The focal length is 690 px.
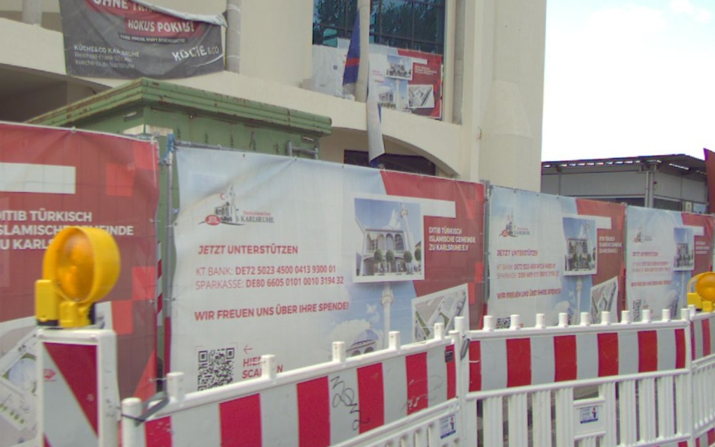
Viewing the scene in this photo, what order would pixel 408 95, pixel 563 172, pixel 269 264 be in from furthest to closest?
1. pixel 563 172
2. pixel 408 95
3. pixel 269 264

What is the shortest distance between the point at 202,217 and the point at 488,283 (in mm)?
3251

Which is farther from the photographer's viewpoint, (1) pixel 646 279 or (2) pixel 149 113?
(1) pixel 646 279

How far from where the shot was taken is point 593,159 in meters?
32.9

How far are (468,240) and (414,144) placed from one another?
12614 millimetres

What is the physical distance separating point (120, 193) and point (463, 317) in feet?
11.3

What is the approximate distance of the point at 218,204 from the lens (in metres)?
4.04

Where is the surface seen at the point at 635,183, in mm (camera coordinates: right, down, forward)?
(11710, -1645, 32125)

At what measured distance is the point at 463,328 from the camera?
6115mm

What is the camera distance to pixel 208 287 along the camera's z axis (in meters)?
3.95

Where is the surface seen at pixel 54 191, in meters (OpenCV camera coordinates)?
(-1.49, -0.15, 3.23)

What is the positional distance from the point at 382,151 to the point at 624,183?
663 inches

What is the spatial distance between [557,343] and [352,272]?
3431 mm

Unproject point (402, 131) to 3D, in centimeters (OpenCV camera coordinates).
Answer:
(106, -222, 1784)

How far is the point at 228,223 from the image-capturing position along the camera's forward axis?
4074 mm

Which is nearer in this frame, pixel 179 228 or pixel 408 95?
pixel 179 228

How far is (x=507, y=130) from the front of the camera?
71.7 ft

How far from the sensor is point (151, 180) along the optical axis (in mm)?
3595

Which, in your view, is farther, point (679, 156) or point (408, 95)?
point (679, 156)

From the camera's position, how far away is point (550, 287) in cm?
738

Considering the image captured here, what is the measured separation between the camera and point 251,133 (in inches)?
267

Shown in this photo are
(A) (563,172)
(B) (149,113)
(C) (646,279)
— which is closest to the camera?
(B) (149,113)

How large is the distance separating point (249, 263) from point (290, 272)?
0.33 m
